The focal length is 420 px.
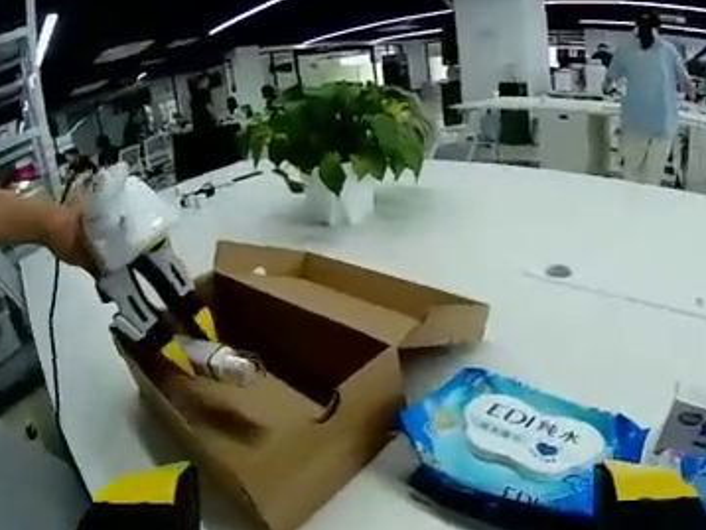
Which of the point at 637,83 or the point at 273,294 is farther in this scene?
the point at 637,83

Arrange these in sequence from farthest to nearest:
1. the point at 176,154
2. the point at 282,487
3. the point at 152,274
the point at 176,154 > the point at 152,274 > the point at 282,487

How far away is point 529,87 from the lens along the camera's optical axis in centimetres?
464.8

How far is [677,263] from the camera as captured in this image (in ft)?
1.627

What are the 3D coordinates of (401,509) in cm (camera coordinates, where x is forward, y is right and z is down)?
(26.7, 3.2, 18.0)

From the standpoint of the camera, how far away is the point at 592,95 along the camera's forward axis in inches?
159.71

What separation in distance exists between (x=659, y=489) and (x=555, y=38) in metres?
6.940

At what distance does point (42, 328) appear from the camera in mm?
660

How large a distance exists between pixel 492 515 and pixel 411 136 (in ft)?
2.201

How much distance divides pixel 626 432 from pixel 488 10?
5.780 metres

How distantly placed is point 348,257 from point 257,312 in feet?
0.886

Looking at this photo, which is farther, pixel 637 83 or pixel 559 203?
pixel 637 83

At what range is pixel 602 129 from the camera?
9.237 ft

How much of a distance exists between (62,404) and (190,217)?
0.784m

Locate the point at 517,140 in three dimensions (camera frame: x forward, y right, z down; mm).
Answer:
(4366, 1858, -1456)

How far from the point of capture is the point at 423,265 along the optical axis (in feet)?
2.043

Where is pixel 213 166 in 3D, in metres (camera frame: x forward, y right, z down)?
(2.960, -1.055, -0.746)

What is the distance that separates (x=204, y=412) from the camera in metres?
0.391

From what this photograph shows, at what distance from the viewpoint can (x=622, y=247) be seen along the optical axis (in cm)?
56.7

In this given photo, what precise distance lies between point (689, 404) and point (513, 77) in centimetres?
549.5

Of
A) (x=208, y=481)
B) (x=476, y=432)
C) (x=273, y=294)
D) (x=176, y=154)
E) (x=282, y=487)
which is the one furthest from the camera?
(x=176, y=154)

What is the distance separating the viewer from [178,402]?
0.407m

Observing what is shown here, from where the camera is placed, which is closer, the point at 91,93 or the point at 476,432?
the point at 476,432
